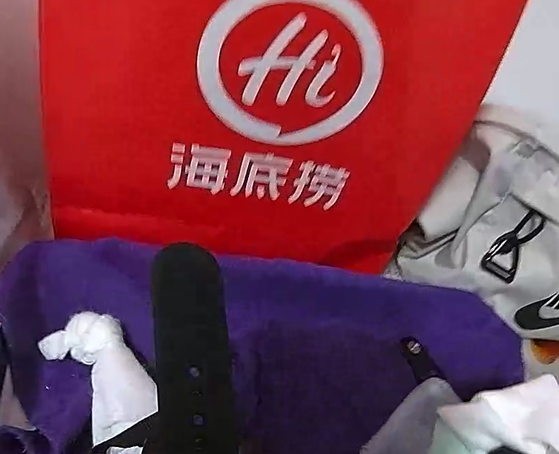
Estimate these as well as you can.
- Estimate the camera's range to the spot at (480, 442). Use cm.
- I'd say 16.5 centimeters.
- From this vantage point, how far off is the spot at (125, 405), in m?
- About 0.172 meters from the camera.
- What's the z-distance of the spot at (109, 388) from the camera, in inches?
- Somewhere near 6.9 inches.
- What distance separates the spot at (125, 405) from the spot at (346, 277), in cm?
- They're about 16.1 centimeters apart.
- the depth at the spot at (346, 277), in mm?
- Looks like 276 millimeters.
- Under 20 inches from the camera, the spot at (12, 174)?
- Yep.
